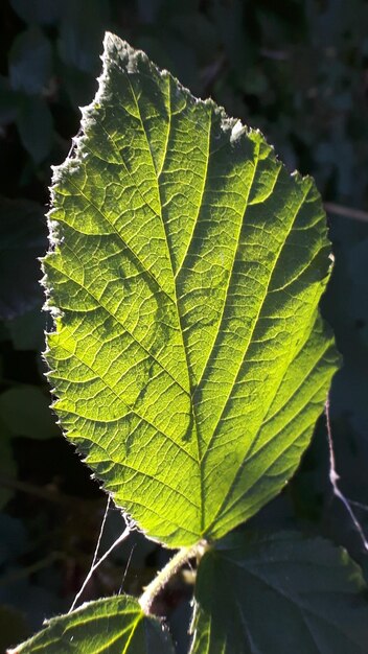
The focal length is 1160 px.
How long is the green leaf near (183, 306) in actual size?
[A] 13cm [B] 8cm

B

How wide is the green leaf near (183, 306) from the gripper's point of view?
[A] 4cm [B] 7cm

A

what depth is the plant stem near (169, 573) at
[A] 211cm [B] 44cm [C] 20cm [D] 96cm

C

The green leaf near (183, 306) from the plant stem near (169, 573), distance?
[A] 11cm [B] 24cm [C] 5cm

C

